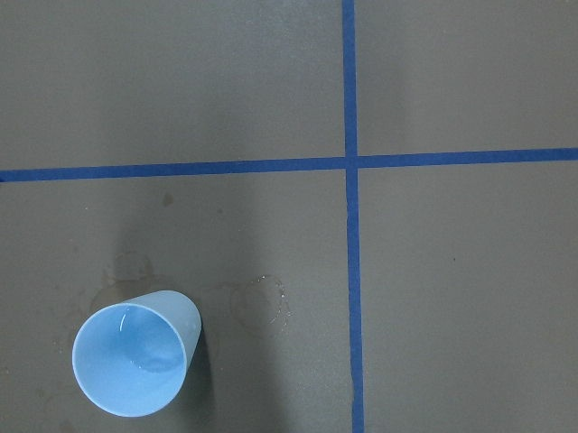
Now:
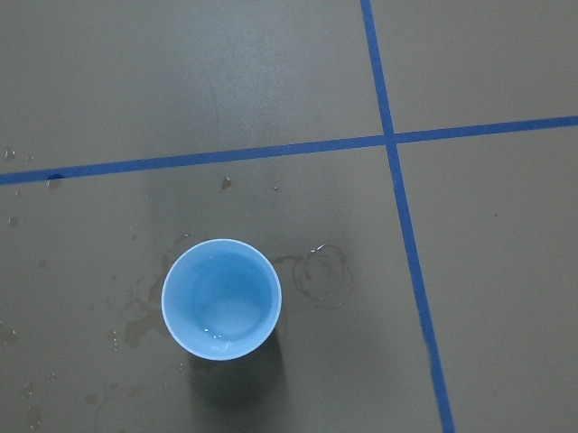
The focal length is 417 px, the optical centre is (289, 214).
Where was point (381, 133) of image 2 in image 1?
[342, 154]
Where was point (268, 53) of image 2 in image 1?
[225, 46]
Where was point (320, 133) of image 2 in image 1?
[274, 150]
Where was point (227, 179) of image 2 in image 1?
[171, 195]
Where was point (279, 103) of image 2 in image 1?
[232, 110]
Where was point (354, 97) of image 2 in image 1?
[318, 109]
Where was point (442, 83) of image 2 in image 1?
[425, 97]
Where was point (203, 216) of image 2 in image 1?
[144, 233]
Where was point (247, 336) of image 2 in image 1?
[170, 369]
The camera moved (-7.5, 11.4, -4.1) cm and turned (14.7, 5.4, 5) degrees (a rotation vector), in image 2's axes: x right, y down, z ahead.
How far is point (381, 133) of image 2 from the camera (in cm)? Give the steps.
Match in image 1: (342, 154)
Lens distortion: small
With the camera's turn undone = (342, 154) rotated by (-14.7, -5.4, -5) degrees = (301, 259)
Disparity in y = 259 - 133 = 126 px
Pixels from centre = 259 - 214 = 45 px
Depth = (focal length × move down - pixels from centre × move ahead) / disparity = (417 × 11.4 - 45 × (-4.1)) / 126 = (4753.8 - (-184.5)) / 126 = 4938.3 / 126 = 39.2 cm
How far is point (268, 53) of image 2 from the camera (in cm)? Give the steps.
Match in image 1: (225, 46)
Lens distortion: small
With the camera's turn undone = (225, 46) rotated by (-14.7, -5.4, -5) degrees = (180, 166)
Disparity in y = 166 - 53 = 113 px
Pixels from centre = 166 - 214 = -48 px
Depth = (focal length × move down - pixels from centre × move ahead) / disparity = (417 × 11.4 - (-48) × (-4.1)) / 113 = (4753.8 - 196.8) / 113 = 4557 / 113 = 40.3 cm
